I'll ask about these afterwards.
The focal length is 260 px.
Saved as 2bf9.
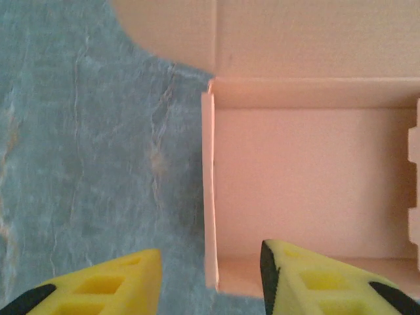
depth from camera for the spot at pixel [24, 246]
17.3 cm

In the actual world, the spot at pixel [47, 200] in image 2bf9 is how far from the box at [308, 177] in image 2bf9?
17.5 cm

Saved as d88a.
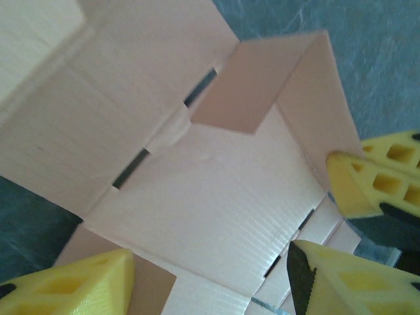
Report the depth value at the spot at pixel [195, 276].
15.4 cm

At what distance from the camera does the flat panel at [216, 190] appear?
14.3 cm

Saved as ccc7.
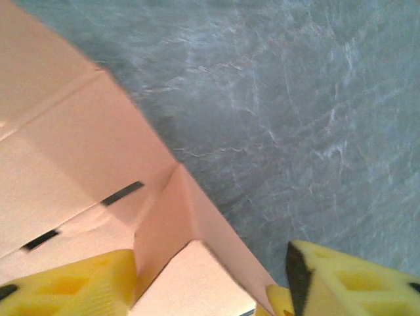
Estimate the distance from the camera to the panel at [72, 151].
10.1 cm

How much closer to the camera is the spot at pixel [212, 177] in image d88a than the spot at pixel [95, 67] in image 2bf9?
3.4 cm

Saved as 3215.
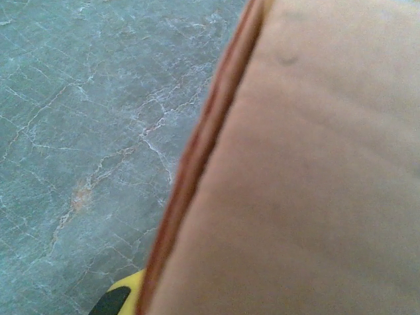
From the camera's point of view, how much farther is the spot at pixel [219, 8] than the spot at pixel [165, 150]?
11.4 cm

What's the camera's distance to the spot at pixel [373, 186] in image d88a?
13.7 cm

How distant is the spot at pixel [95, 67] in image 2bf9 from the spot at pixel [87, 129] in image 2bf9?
4.2 cm

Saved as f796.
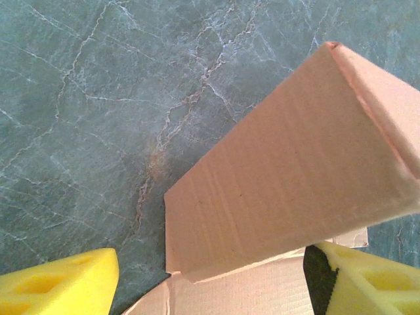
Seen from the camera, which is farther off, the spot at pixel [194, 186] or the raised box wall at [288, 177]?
the spot at pixel [194, 186]

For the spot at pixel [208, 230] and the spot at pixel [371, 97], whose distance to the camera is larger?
the spot at pixel [208, 230]

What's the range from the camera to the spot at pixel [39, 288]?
6.7 cm

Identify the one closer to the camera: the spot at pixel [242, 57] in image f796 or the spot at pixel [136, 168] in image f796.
the spot at pixel [136, 168] in image f796

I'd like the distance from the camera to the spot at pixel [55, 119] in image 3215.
17.5 cm

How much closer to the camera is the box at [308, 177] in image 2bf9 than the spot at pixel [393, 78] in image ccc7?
3.4 cm

